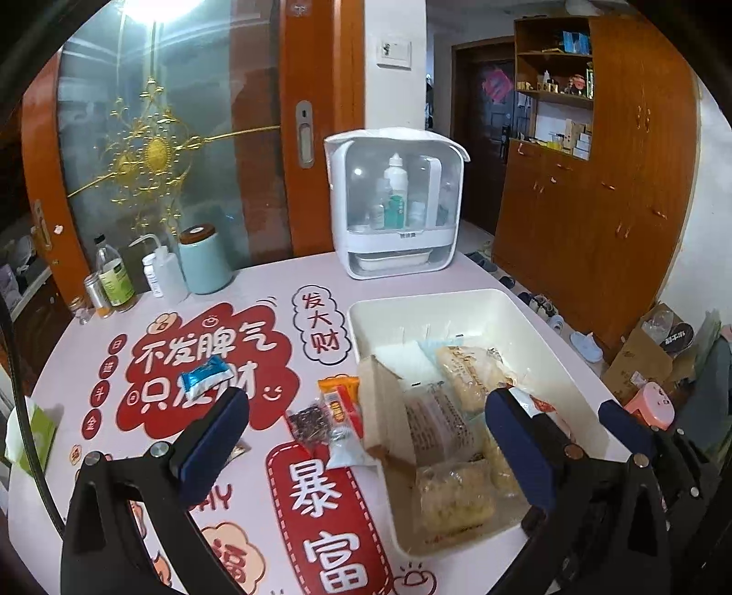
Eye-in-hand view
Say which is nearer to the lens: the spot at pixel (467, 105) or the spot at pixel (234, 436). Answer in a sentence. Depth-wise, of the spot at pixel (467, 105) and the spot at pixel (234, 436), the nearer is the spot at pixel (234, 436).
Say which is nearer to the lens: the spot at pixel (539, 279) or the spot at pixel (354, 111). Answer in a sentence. Depth-wise, of the spot at pixel (539, 279) and the spot at pixel (354, 111), the nearer is the spot at pixel (354, 111).
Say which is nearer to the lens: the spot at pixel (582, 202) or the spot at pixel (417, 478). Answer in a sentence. Depth-wise, of the spot at pixel (582, 202) and the spot at pixel (417, 478), the nearer is the spot at pixel (417, 478).
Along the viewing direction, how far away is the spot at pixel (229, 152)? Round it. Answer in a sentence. Seen from the camera, the spot at pixel (229, 152) lies at a depth of 51 centimetres.
